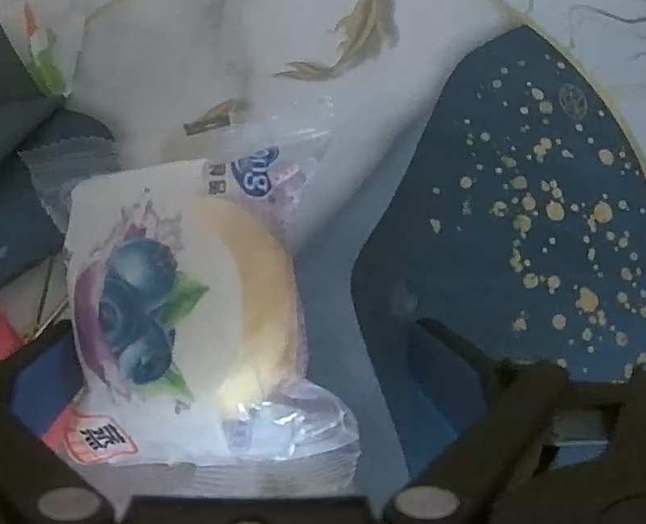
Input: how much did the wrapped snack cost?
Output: can't tell from the photo
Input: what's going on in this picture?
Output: a dark gripper is held over a wrapped snack with blueberries printed on it, lying on a blue and white surface with gold spots and feathers.
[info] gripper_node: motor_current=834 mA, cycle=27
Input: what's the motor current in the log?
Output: 834 mA
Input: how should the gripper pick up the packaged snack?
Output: grip it gently around the middle so the soft food inside doesn't get squashed.
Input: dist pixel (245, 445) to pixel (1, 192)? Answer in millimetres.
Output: 124 millimeters
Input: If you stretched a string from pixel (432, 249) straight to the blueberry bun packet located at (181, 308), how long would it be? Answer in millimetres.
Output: 82 millimeters
